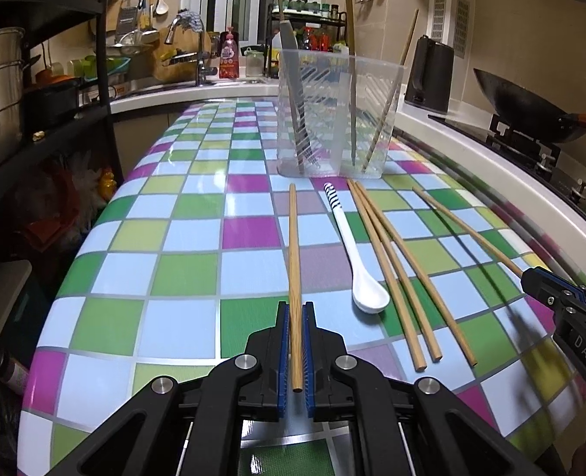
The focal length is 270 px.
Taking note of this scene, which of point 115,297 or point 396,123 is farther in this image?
point 396,123

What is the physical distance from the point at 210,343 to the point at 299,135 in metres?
0.245

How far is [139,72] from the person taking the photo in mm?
1027

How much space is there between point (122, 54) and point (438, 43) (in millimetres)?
1259

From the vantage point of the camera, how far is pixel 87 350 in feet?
0.388

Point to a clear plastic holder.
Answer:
(339, 110)

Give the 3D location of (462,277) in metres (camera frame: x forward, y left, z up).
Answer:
(0.196, -0.145, -0.033)

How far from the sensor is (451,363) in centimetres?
13.3

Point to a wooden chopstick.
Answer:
(294,263)

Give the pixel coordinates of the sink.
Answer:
(181, 85)

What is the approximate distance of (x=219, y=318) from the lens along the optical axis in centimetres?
15.5

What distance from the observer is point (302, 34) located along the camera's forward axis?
1.042 meters

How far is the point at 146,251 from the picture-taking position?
0.195 meters

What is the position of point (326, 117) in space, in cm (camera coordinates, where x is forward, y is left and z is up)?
(28.7, -3.8, 13.9)

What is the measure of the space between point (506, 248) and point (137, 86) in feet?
5.186

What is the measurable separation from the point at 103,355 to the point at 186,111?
684 mm

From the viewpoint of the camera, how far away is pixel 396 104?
0.285 metres

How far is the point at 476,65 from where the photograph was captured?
0.748 metres

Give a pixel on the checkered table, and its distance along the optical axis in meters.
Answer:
(174, 272), 0.182 meters

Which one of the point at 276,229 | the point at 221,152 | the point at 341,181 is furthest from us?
the point at 221,152

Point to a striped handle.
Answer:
(357, 263)

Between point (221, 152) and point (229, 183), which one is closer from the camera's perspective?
point (229, 183)
